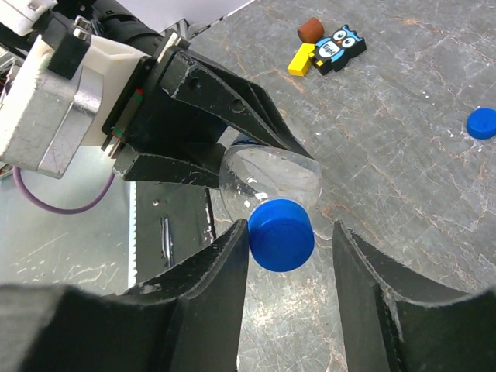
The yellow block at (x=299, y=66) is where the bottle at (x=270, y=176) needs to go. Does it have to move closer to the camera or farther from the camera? farther
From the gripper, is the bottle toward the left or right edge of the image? left
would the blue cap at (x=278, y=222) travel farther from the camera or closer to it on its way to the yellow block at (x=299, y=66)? farther
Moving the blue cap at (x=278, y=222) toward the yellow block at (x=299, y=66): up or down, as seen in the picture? up
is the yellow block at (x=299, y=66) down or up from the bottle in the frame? up
